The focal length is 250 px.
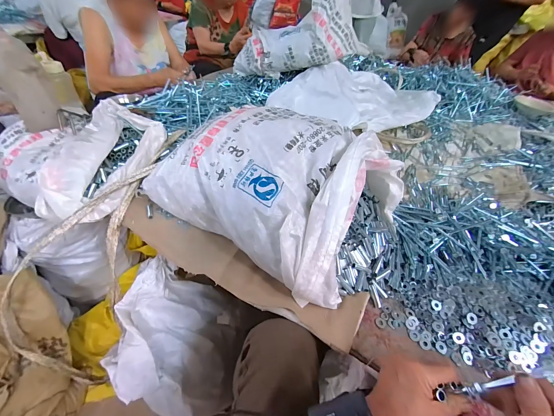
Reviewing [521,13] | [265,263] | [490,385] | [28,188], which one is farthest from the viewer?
[521,13]

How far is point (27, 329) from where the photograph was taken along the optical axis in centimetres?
60.8

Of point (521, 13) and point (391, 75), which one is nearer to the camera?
point (391, 75)

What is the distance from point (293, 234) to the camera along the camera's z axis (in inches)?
16.61

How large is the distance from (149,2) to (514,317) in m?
1.61

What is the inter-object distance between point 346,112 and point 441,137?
481mm

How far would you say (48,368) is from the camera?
2.114ft

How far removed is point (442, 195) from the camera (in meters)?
0.76

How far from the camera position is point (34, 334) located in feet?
2.04

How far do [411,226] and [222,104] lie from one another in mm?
818

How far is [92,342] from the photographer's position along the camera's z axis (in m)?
0.77

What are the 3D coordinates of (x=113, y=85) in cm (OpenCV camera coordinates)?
(-70.1, -52.2, 107.7)

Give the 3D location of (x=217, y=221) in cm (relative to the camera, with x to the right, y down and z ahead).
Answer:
(-12.6, 2.8, 53.3)

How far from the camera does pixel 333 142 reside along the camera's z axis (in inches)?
20.18

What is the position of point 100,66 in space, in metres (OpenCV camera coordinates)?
(-0.781, -0.623, 1.111)

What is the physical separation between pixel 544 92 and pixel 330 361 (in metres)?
1.98

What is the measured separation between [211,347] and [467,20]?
2285 millimetres

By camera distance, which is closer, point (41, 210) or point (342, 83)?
point (41, 210)

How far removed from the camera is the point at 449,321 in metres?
0.46

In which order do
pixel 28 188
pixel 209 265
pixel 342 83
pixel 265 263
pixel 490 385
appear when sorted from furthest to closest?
pixel 342 83 → pixel 28 188 → pixel 209 265 → pixel 265 263 → pixel 490 385

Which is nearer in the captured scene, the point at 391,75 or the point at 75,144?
the point at 75,144

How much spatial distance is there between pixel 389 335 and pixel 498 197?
23.07 inches

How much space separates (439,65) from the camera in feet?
4.23
